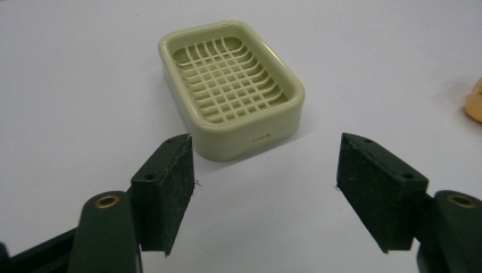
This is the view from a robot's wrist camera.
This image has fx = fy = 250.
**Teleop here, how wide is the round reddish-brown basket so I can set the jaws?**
This photo doesn't show any round reddish-brown basket.

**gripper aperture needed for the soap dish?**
The soap dish has a width of 8.7 centimeters.

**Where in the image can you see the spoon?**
This image doesn't seem to have a spoon in it.

